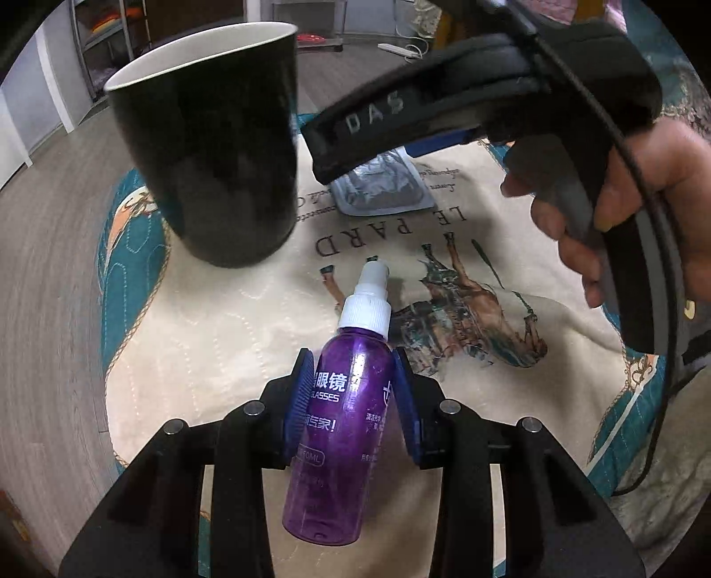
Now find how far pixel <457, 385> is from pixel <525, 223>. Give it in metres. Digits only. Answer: 0.15
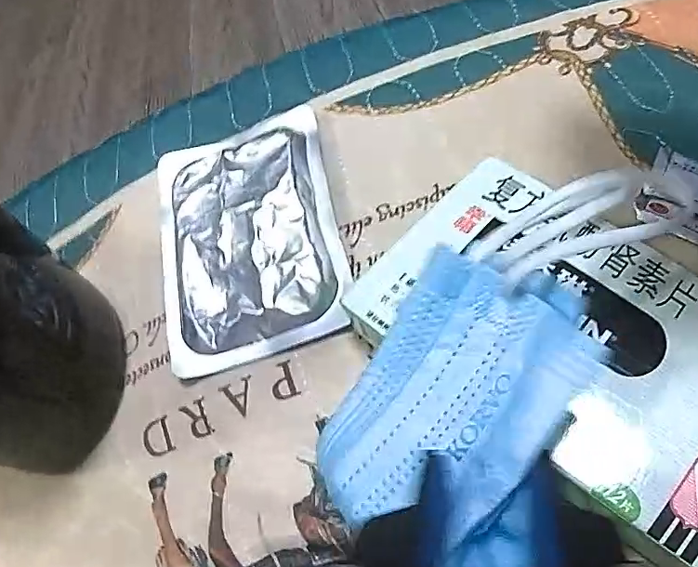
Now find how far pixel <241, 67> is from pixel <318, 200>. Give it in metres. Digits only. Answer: 0.51
